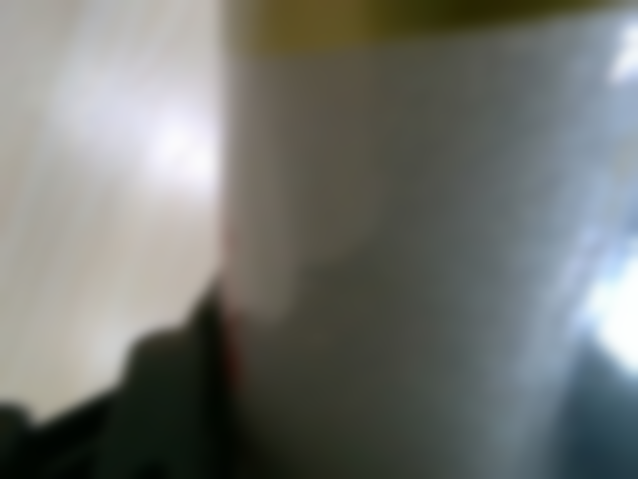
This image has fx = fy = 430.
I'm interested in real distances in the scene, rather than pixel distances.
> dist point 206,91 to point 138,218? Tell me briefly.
Straight-line distance, point 206,91 to point 138,218: 0.115 metres.
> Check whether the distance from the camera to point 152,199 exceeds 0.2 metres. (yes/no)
Yes
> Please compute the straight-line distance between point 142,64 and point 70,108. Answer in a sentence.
The straight-line distance between point 142,64 and point 70,108 is 0.061 metres.
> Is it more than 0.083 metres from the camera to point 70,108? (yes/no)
Yes
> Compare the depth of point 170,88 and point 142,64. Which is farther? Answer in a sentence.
Of point 170,88 and point 142,64, the one with the larger depth is point 170,88.
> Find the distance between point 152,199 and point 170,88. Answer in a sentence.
The distance separating point 152,199 and point 170,88 is roughly 0.079 metres.
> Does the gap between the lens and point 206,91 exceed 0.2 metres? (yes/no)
Yes
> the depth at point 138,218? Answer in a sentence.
In camera coordinates, point 138,218 has a depth of 0.305 metres.
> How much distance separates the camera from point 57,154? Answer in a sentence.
The distance from the camera to point 57,154 comes out to 0.208 metres.
